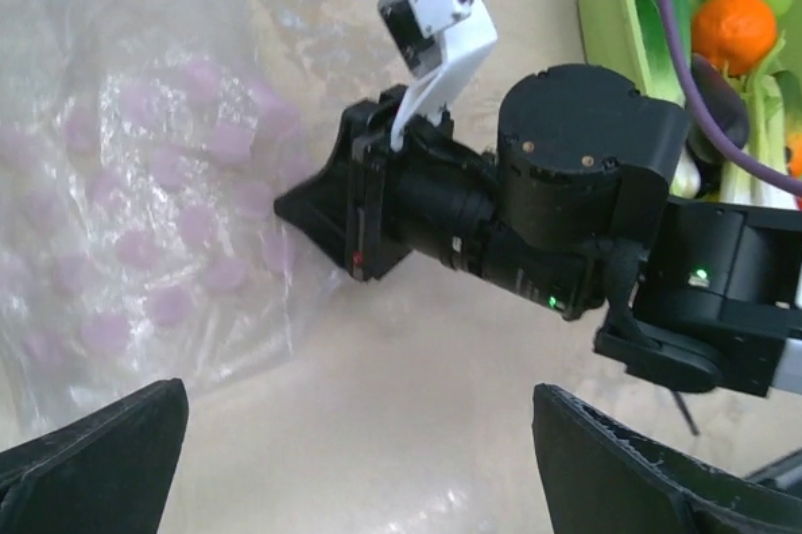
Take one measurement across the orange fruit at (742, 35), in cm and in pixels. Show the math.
Real size ≈ 7.9 cm
Edge pixels: (701, 7), (767, 53)
Size in the image = √((767 - 701)² + (53 - 7)²) = 80 px
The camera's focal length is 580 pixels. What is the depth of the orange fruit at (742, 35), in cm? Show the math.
Distance = focal length × real size / size in the image = 580 × 7.9 / 80 = 57.3 cm
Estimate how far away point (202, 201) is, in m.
0.393
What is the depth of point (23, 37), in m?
0.368
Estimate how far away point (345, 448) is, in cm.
40.0
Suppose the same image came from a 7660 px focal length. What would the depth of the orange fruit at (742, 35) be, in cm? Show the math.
Distance = focal length × real size / size in the image = 7660 × 7.9 / 80 = 756.4 cm
